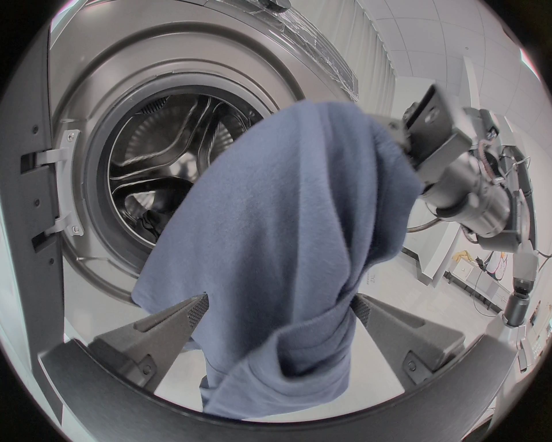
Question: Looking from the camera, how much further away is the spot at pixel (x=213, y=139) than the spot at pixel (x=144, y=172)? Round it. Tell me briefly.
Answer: Estimated 3 inches.

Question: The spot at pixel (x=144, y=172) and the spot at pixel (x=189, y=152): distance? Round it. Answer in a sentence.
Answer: It comes to 6 inches.

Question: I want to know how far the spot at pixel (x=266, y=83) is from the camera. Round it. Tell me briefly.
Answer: Depth: 7 inches.

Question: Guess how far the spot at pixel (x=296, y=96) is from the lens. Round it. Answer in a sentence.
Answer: I'd estimate 8 inches.

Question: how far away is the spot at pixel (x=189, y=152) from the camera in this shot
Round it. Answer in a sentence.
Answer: It's roughly 15 inches from the lens.

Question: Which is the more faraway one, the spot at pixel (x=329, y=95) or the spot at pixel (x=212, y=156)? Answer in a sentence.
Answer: The spot at pixel (x=212, y=156) is deeper.

